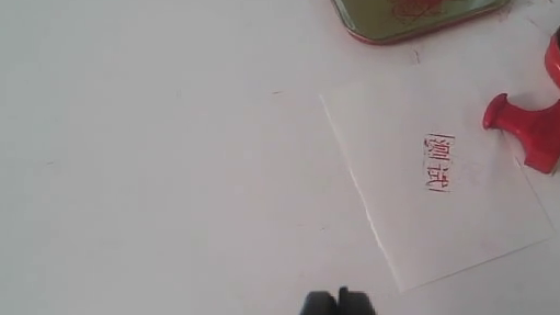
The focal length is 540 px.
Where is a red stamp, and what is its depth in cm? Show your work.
Pixel: (438, 145)
Edge pixels: (424, 162), (452, 162)
Apparent size = 452 - 424 = 28 px
Actual size ≈ 1.7 cm
Distance = focal length * actual size / apparent size = 540 * 1.7 / 28 = 32.8 cm
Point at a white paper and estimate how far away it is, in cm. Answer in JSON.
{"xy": [444, 220], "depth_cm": 32.6}
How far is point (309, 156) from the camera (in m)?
0.338
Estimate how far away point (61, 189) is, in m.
0.322
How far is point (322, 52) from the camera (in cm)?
36.9
